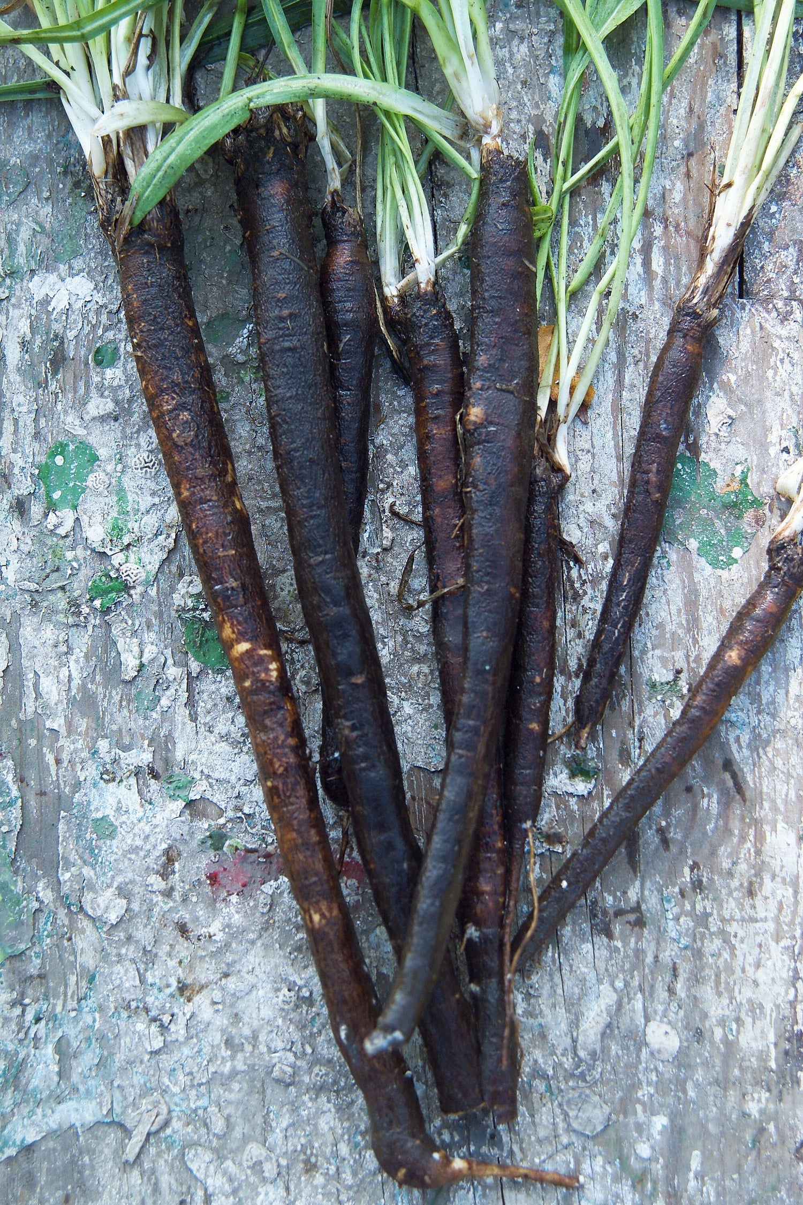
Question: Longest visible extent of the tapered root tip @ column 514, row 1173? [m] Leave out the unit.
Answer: 0.034

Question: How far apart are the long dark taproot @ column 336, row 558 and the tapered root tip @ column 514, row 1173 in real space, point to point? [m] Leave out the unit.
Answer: 0.168

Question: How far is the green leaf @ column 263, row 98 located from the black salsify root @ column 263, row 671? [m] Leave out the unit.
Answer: 0.153

